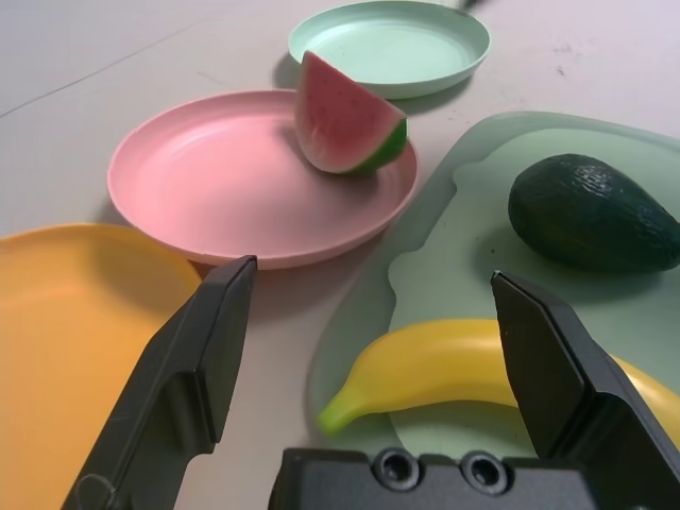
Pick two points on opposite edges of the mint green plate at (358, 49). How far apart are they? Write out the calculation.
True size ≈ 19.1 cm
Endpoints: (289, 49), (488, 49)
Size in pixels = 488 − 289 = 199 px
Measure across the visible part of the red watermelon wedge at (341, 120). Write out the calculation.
True size ≈ 6.0 cm
Endpoints: (313, 164), (363, 87)
Size in pixels = √((363 − 313)² + (164 − 87)²) = 92 px
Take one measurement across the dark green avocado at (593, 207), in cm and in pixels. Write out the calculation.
True size ≈ 5.8 cm
Endpoints: (593, 158), (593, 270)
Size in pixels = 270 − 158 = 112 px
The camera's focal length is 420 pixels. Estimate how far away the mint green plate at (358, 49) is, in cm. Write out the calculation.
Depth = focal length × true size ÷ size in pixels = 420 × 19.1 ÷ 199 = 40.3 cm
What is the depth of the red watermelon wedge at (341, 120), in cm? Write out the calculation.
Depth = focal length × true size ÷ size in pixels = 420 × 6.0 ÷ 92 = 27.4 cm
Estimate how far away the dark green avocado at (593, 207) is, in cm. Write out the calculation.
Depth = focal length × true size ÷ size in pixels = 420 × 5.8 ÷ 112 = 21.8 cm
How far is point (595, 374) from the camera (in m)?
0.08
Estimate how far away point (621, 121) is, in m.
0.33
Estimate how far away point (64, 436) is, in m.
0.19
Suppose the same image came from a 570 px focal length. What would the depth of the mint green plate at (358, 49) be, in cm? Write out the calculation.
Depth = focal length × true size ÷ size in pixels = 570 × 19.1 ÷ 199 = 54.7 cm
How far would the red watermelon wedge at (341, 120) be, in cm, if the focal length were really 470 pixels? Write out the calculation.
Depth = focal length × true size ÷ size in pixels = 470 × 6.0 ÷ 92 = 30.7 cm
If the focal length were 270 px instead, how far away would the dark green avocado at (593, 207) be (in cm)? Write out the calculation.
Depth = focal length × true size ÷ size in pixels = 270 × 5.8 ÷ 112 = 14.0 cm
